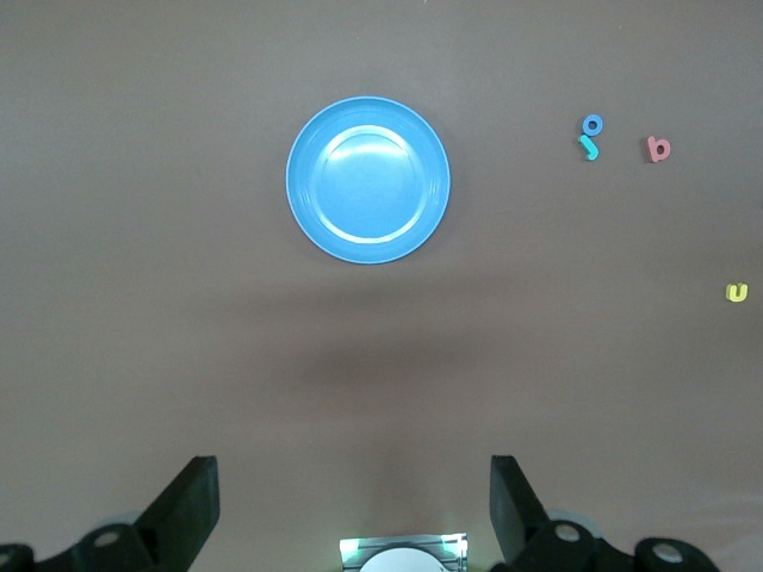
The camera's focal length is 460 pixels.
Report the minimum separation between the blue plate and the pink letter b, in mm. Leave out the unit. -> 250
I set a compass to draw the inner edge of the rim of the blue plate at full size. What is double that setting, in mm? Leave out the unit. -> 184
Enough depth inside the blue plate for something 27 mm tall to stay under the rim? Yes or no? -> No
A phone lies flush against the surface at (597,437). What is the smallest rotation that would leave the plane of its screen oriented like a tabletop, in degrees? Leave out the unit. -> 0
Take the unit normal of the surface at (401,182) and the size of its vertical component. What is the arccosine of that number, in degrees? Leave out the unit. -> 2
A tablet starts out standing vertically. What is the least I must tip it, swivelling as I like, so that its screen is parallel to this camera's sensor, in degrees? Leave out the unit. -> 77
